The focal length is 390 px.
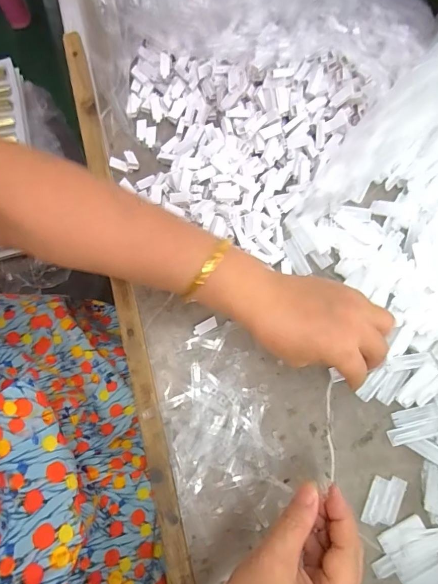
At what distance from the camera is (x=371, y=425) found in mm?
359

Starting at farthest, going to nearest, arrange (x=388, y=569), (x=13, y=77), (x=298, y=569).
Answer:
(x=13, y=77) > (x=388, y=569) > (x=298, y=569)

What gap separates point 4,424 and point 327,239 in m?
0.325

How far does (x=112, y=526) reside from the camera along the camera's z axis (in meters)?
0.350

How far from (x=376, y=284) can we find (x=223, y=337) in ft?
0.505

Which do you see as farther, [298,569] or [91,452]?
[91,452]

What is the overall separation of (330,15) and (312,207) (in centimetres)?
17.4

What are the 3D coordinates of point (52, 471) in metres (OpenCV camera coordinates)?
(-0.119, 0.129, 0.262)

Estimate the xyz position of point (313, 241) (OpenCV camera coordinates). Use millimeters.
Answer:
(93, -47, 397)

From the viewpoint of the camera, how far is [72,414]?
353mm

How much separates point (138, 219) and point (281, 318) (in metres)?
0.123

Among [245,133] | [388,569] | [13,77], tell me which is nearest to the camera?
[388,569]

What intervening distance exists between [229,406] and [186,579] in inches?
5.56

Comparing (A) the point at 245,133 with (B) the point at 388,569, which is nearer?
(B) the point at 388,569

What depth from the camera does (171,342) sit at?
36.7 centimetres

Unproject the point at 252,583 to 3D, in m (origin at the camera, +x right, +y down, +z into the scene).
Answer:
(0.020, 0.180, 0.224)

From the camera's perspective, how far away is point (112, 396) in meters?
0.398

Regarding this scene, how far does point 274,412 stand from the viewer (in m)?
0.354

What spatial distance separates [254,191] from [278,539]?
313 mm

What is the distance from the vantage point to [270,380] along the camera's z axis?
14.38 inches

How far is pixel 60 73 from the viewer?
1488 millimetres

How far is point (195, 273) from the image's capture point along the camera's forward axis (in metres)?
0.280
